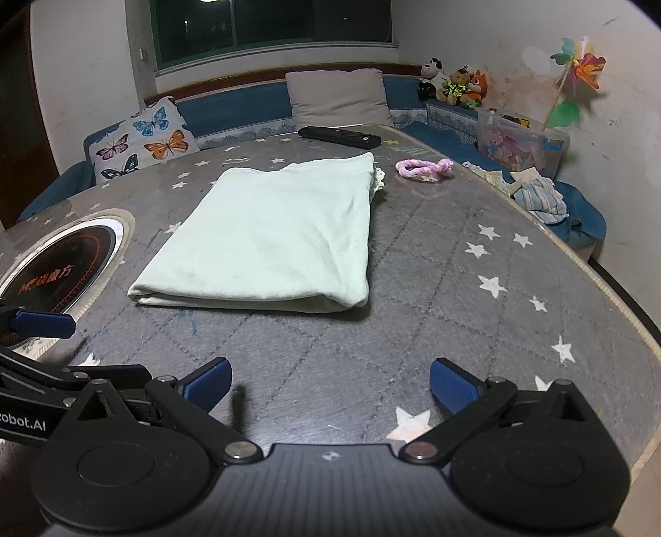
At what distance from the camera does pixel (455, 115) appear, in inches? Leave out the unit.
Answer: 57
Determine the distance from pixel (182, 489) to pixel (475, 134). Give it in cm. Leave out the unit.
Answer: 172
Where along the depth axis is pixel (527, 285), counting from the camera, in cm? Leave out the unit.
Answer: 21
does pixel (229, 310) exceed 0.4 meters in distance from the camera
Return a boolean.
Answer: False
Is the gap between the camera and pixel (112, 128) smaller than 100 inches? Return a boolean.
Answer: True
